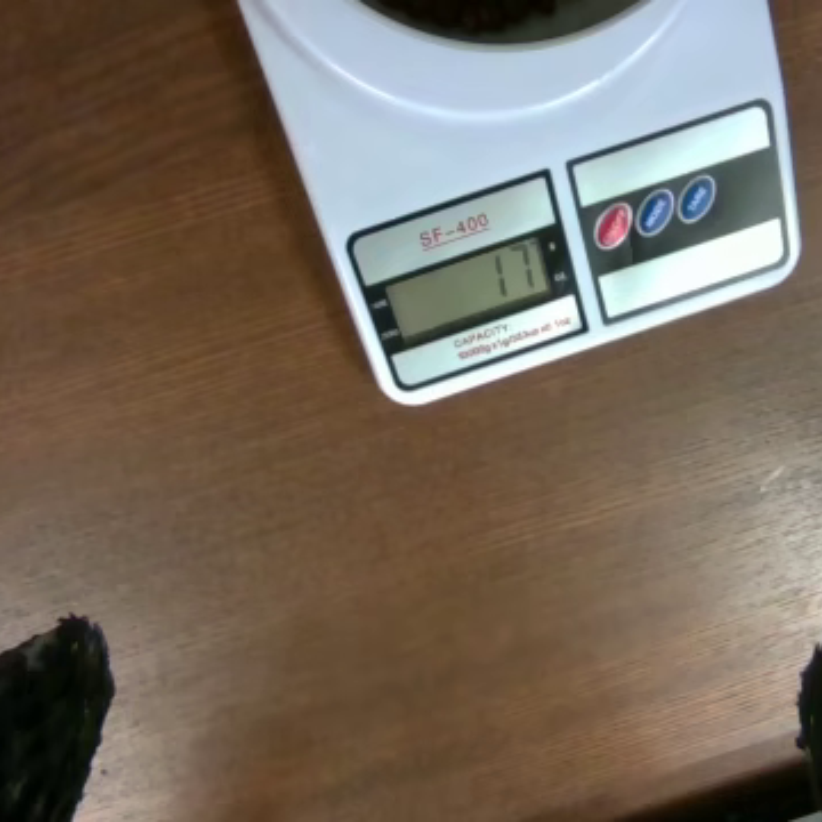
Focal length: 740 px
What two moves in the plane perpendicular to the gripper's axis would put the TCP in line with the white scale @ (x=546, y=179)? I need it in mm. 25 mm to the right, 35 mm up
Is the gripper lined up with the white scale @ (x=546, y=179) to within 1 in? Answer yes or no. no
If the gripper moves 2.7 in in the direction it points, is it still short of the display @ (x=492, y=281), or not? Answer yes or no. yes
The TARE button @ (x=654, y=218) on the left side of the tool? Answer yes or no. no
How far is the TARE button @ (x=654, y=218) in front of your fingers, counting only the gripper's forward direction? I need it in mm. 176 mm
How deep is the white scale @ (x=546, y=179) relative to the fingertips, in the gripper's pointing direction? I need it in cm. 17.2 cm
